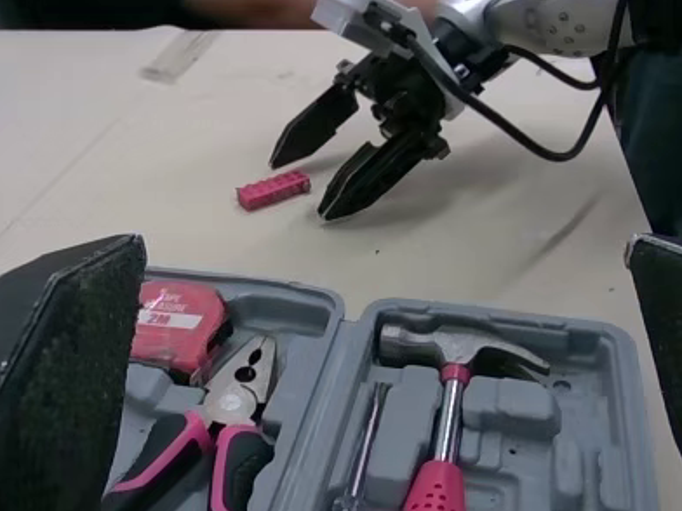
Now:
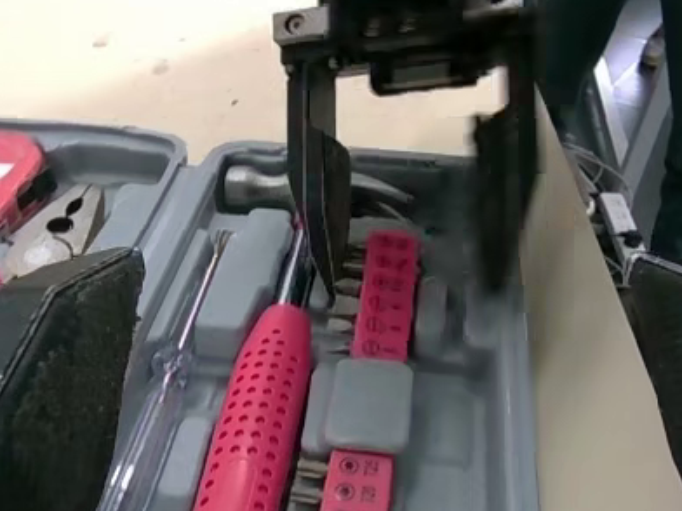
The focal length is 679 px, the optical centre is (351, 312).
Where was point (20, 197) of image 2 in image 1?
[208, 345]
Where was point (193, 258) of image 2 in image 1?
[360, 410]
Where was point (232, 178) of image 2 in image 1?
[386, 334]
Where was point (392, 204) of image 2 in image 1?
[530, 366]
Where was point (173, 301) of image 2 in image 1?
[346, 451]
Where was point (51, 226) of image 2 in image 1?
[238, 375]
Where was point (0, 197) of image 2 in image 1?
[195, 346]
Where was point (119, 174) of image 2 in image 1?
[285, 323]
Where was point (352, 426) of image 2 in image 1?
out of view
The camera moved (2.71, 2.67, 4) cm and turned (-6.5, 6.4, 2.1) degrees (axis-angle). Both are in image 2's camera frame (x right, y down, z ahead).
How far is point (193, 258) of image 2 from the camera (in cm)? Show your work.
Same point in image 1: (360, 410)
Lens distortion: small
With the camera's turn undone = (360, 410) rotated by (6.5, -6.4, -2.1) degrees = (286, 334)
Shift in x = 286 - 193 = 93 px
Pixels from centre = 286 - 351 = -65 px
Depth = (focal length · move right - pixels from centre · move ahead) / shift = (679 · 2.71 - (-65) · 4) / 93 = (1840.09 - (-260)) / 93 = 2100.09 / 93 = 22.6 cm
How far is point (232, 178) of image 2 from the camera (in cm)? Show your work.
Same point in image 1: (386, 334)
Lens distortion: small
With the camera's turn undone = (386, 334) rotated by (6.5, -6.4, -2.1) degrees = (309, 257)
Shift in y = 257 - 178 = 79 px
Pixels from centre = 257 - 312 = -55 px
Depth = (focal length · move down - pixels from centre · move ahead) / shift = (679 · 2.67 - (-55) · 4) / 79 = (1812.93 - (-220)) / 79 = 2032.93 / 79 = 25.7 cm
